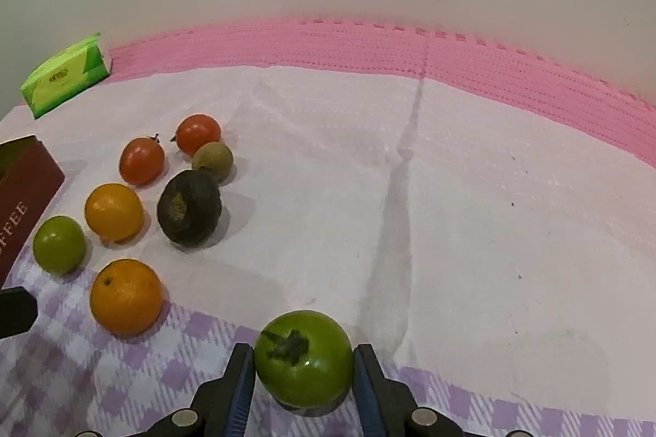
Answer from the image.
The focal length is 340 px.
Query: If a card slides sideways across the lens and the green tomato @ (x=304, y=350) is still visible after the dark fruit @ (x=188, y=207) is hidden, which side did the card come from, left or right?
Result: Left.
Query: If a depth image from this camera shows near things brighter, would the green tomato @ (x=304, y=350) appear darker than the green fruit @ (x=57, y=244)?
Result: No.
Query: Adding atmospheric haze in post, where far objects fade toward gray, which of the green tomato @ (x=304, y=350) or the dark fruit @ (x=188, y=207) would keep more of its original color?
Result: The green tomato.
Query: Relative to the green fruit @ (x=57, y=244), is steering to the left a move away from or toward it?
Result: Toward.
